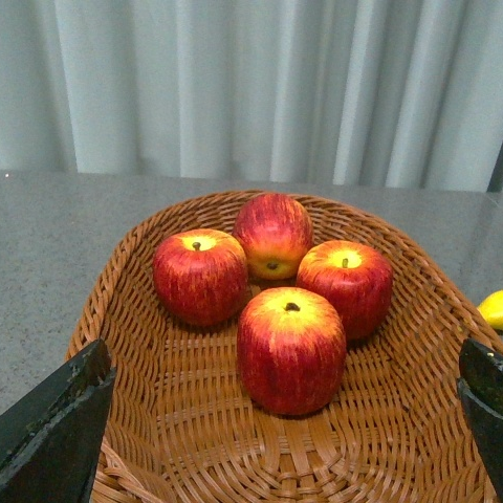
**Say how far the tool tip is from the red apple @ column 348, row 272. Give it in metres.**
0.192 metres

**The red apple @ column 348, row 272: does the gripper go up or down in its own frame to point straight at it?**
down

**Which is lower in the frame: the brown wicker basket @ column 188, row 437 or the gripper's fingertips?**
the brown wicker basket @ column 188, row 437

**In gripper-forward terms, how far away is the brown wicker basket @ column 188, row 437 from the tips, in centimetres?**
7.8 centimetres

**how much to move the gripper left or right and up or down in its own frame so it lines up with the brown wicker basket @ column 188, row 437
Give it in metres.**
left 0.038 metres and down 0.139 metres

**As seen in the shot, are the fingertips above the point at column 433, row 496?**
yes

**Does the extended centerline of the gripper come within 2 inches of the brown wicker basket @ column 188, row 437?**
no

